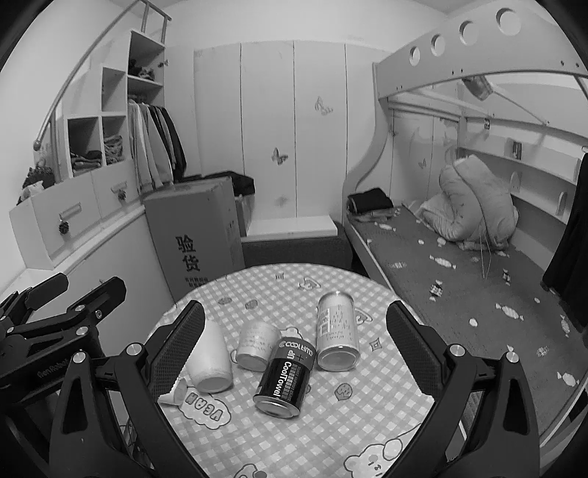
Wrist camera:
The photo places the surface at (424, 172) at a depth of 1712 mm.
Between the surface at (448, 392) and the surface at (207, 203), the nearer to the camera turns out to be the surface at (448, 392).
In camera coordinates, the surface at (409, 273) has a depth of 1008 mm.
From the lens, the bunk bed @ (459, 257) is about 1071 mm away.
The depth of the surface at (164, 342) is 73 mm.
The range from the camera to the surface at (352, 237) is 1590 mm.
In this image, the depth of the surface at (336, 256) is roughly 1588 mm.
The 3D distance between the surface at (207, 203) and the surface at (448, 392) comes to 1106 mm.
